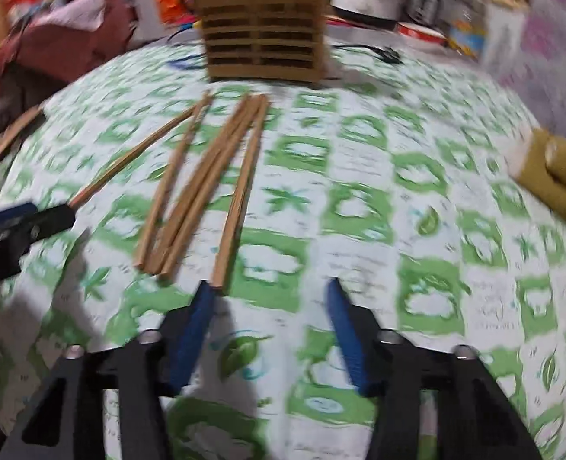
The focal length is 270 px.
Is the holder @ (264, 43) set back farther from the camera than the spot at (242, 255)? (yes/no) Yes
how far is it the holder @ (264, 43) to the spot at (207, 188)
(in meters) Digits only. 0.195
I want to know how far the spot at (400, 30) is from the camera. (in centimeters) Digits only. 48.3
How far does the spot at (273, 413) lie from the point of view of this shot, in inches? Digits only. 3.5
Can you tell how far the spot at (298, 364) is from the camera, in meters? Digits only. 0.104
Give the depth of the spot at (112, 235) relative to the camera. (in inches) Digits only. 5.6
